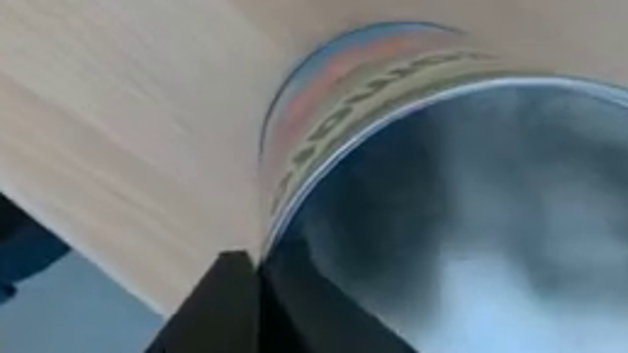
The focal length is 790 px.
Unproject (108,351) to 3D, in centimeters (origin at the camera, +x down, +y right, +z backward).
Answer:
(33.4, -39.4, -147.2)

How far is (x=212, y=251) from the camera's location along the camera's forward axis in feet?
0.78

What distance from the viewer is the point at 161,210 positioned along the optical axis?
22.9 centimetres

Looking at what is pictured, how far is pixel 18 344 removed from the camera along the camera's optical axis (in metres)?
1.48

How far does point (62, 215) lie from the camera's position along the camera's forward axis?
22.8 centimetres

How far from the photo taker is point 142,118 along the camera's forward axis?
22.0 centimetres

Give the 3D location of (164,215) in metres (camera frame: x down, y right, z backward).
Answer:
(0.011, -0.044, -0.229)

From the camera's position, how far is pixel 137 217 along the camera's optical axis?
0.23m

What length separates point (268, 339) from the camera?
0.292 feet

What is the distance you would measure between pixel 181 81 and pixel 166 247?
0.163ft

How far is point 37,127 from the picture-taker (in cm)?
21.8
